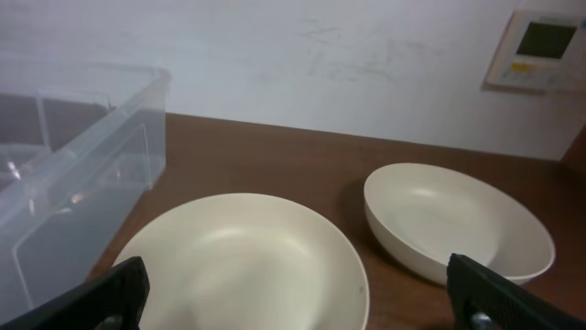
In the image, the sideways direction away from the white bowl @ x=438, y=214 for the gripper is left.
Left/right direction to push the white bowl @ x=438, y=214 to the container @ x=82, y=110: left.
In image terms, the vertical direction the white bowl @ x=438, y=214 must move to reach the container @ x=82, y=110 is up.
